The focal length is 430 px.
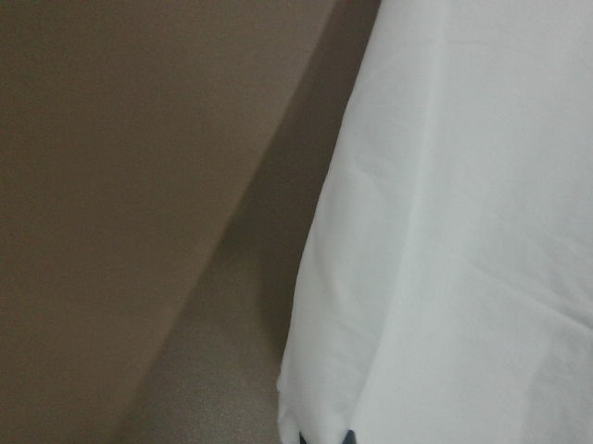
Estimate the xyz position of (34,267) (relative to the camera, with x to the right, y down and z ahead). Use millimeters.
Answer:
(-99, 16, 162)

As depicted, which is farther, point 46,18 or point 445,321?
point 445,321

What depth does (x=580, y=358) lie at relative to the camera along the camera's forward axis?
22.5 centimetres

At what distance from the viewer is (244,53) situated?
173 millimetres

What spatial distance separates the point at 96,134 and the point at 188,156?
3.4cm

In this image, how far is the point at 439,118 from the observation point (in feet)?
0.619

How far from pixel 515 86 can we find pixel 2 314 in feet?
0.787

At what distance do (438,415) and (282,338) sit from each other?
8.4cm

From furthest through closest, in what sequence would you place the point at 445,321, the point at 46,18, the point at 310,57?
the point at 445,321, the point at 310,57, the point at 46,18

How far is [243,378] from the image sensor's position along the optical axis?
19.0 centimetres

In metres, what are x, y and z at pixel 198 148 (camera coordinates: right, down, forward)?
(-0.039, -0.031, 0.173)

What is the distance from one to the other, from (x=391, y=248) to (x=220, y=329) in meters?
0.081

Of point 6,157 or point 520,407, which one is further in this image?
point 520,407

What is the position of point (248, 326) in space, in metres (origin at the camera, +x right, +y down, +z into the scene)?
(-0.021, 0.044, 0.188)

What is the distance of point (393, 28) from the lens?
0.587ft

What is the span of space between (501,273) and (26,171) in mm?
210

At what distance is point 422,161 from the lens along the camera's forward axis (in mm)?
186

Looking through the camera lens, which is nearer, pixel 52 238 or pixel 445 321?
pixel 52 238

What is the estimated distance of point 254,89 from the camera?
176 millimetres

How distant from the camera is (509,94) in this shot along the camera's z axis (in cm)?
20.3

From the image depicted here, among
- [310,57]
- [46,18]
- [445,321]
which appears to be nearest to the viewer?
[46,18]

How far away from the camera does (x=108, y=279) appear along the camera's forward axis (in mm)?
170

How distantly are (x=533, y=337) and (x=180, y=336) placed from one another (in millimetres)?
173
